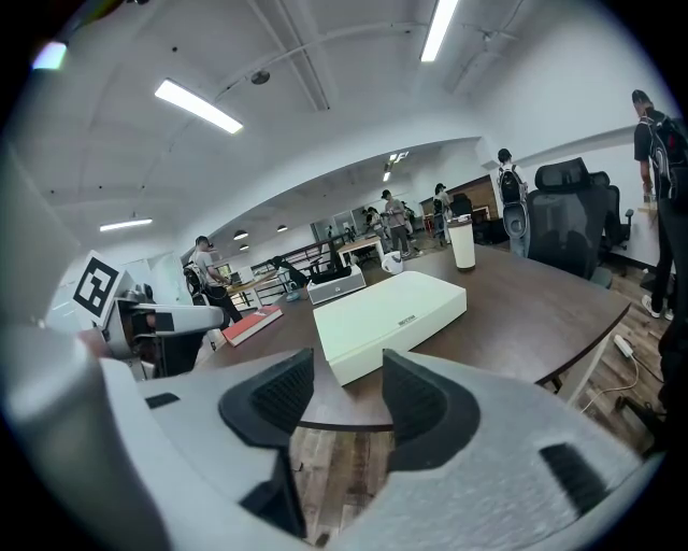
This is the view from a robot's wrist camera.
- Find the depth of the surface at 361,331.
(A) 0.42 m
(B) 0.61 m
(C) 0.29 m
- C
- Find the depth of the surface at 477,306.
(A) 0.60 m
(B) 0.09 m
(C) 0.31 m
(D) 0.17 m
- C
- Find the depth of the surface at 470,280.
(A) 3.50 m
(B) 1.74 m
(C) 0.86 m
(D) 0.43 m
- D
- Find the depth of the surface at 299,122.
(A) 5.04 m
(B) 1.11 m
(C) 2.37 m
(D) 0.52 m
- C
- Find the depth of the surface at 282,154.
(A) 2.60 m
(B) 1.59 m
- A
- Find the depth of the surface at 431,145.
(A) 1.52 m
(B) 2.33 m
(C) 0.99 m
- B
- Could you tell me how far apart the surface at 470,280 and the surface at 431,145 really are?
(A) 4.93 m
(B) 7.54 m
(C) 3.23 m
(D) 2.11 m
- C
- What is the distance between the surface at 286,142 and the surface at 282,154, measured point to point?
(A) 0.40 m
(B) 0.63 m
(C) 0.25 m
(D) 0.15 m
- C
